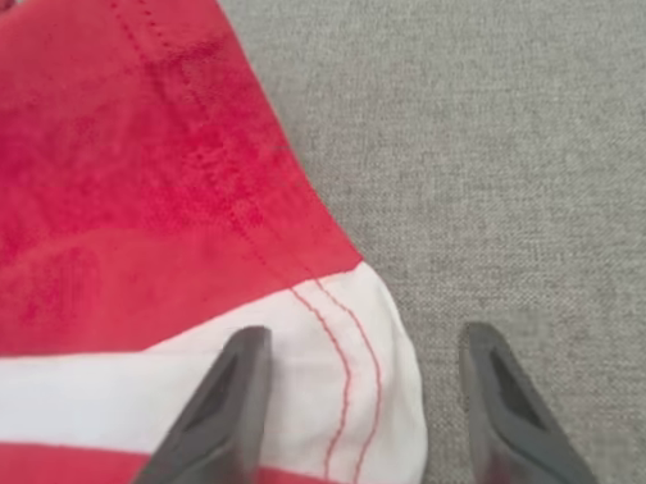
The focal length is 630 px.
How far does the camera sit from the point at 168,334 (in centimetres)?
12.8

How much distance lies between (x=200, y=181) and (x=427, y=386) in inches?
2.66

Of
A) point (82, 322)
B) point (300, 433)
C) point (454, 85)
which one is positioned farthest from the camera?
point (454, 85)

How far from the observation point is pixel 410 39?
0.19 metres

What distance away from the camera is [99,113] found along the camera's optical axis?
142 millimetres

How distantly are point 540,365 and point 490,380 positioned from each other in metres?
0.03

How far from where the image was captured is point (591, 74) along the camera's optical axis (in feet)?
0.54

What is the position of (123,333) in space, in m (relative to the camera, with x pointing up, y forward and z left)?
(-0.019, 0.130, 0.040)

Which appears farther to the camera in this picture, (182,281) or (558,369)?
(182,281)

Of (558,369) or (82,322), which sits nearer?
(558,369)

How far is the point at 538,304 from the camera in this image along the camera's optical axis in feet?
0.40

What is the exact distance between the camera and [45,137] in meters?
0.14

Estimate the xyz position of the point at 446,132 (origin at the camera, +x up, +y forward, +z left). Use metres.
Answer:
(0.027, 0.160, -0.032)

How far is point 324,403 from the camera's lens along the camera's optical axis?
11.2 centimetres

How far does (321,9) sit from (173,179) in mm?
98

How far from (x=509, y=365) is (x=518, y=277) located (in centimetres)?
3.9

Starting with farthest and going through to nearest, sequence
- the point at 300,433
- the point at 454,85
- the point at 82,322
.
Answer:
1. the point at 454,85
2. the point at 82,322
3. the point at 300,433

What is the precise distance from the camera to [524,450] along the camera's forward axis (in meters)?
0.08

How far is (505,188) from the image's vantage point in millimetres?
143

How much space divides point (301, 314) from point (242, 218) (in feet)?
0.10

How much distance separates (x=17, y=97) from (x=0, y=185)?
0.02 m

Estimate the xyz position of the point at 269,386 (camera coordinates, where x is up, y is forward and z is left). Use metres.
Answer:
(-0.025, 0.110, 0.009)

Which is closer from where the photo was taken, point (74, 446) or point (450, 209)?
point (74, 446)
